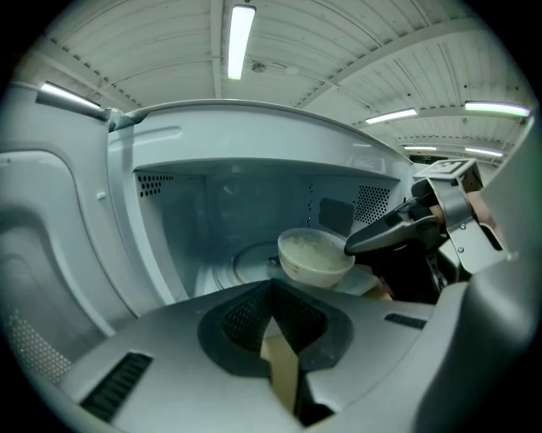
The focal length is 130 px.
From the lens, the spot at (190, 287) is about 5.3 inches away.
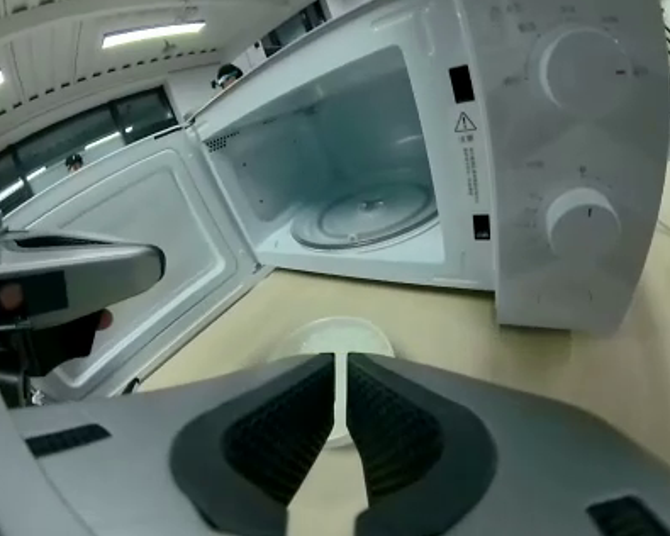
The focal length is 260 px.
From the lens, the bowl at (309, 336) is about 8.2 inches away.
